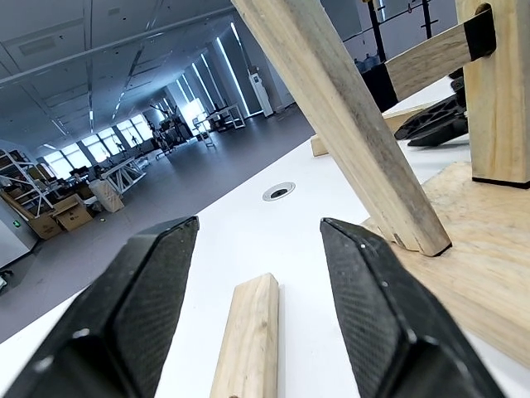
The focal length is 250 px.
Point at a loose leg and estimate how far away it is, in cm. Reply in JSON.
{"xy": [248, 340], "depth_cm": 16.7}
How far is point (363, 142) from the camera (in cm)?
13.1
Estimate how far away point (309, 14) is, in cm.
11.8
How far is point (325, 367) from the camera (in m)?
0.167
